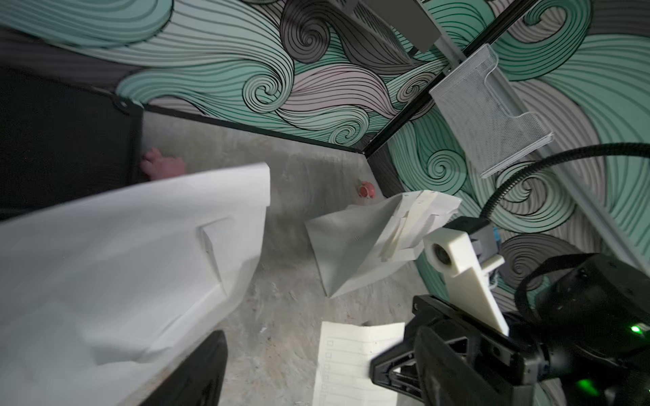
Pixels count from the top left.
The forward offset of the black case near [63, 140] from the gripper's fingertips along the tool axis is 0.23m.
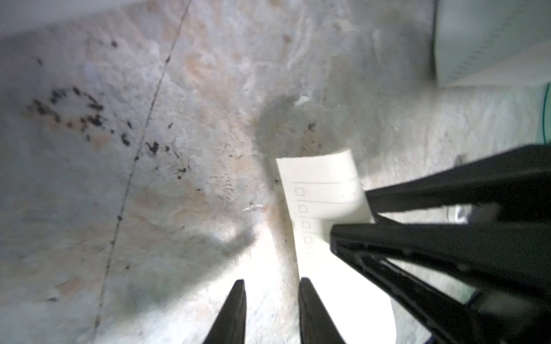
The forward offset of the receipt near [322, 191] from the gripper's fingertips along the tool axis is 0.02m.
